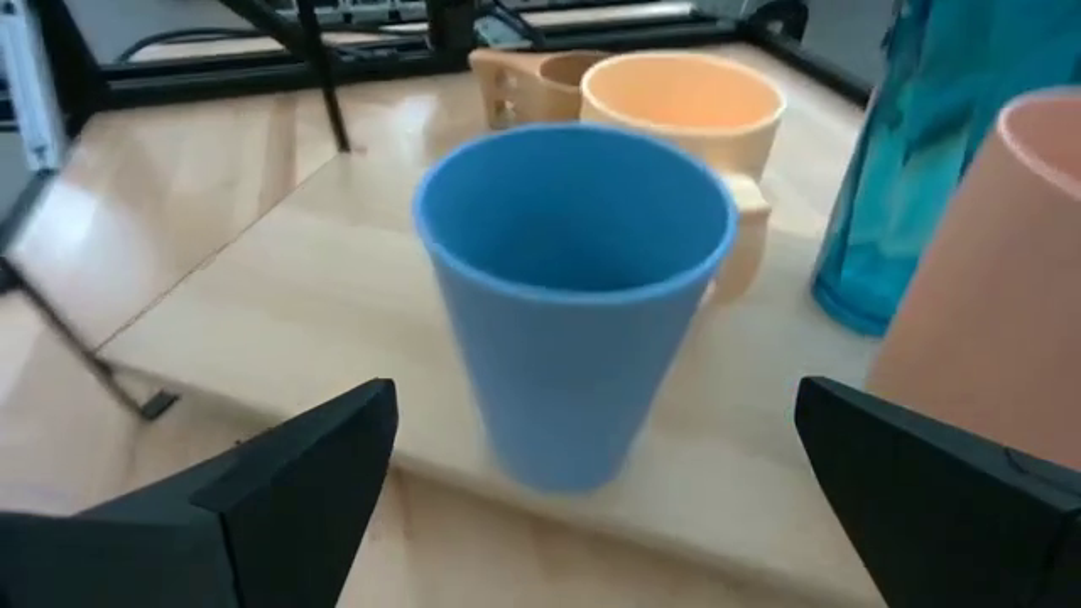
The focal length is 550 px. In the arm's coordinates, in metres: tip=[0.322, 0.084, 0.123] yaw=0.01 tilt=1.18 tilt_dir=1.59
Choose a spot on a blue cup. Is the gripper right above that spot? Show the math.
Blue cup: at (575, 304)
Going straight down, the gripper lands: below the image
Offset right in the image ≈ -0.004 m
Offset up in the image ≈ 0.020 m
Image right, in the arm's axes = (cos(yaw), sin(yaw)) = (cos(0.01), sin(0.01)) = (1.000, 0.010)
Image up, in the arm's axes = (-sin(yaw), cos(yaw)) = (-0.010, 1.000)
Move = offset right × image right + offset up × image up = -0.004 × (1.000, 0.010) + 0.020 × (-0.010, 1.000) = (-0.004, 0.020) m
Goal = tip + move = (0.322, 0.084) + (-0.004, 0.020) = (0.318, 0.104) m
Distance to move = √((-0.004)² + 0.020²) = 0.02040 m
Lined up (within 0.02 m)? 0.02040 ≥ 0.02, so no
